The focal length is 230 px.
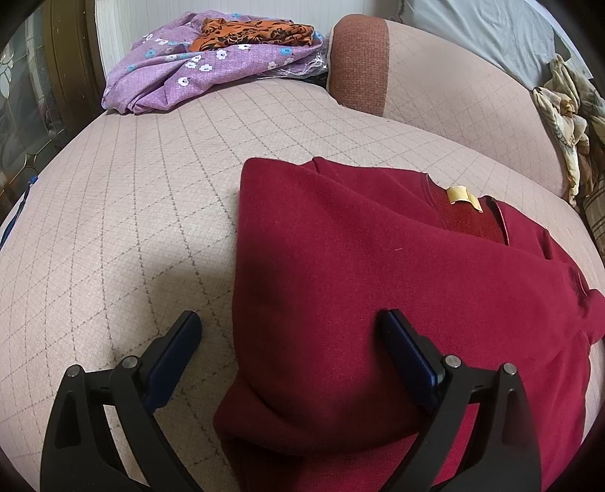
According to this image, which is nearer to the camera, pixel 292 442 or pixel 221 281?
pixel 292 442

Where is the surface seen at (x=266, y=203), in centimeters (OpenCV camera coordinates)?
(-1.3, -2.3, 11.9)

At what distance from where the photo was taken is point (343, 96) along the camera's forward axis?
354mm

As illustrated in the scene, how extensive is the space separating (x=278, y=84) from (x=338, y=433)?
446 mm

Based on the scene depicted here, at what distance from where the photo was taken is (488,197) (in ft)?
0.618

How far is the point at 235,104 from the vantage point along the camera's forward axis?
27.8 cm

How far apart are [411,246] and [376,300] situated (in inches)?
1.54

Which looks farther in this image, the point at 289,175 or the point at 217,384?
the point at 289,175

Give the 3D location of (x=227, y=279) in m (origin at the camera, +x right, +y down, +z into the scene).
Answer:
(-0.036, 0.018, 0.128)

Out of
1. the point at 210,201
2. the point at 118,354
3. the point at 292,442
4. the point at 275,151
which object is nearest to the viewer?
the point at 292,442

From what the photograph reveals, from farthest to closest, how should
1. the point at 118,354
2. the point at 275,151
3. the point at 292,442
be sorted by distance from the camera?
the point at 275,151 > the point at 118,354 > the point at 292,442

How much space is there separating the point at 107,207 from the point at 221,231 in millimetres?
124

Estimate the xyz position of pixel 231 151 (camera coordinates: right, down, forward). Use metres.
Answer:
(-0.059, -0.095, 0.212)

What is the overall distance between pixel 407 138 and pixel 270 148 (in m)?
0.199

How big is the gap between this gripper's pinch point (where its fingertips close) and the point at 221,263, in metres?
0.049

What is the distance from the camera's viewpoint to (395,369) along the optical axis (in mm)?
88

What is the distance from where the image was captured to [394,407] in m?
0.075

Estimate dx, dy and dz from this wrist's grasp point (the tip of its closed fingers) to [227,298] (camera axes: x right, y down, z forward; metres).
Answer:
(-0.035, -0.008, -0.009)

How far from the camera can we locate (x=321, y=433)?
0.069 m

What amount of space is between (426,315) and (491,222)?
162mm

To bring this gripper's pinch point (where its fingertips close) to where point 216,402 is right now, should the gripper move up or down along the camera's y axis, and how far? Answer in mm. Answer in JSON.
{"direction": "down", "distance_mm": 38}

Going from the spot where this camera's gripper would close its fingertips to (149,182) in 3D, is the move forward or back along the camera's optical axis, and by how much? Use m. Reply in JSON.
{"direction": "forward", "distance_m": 0.051}

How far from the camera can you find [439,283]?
112mm

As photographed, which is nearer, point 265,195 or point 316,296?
point 316,296

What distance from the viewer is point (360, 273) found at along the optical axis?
111mm

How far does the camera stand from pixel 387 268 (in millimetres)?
113

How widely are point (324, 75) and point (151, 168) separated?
0.370 m
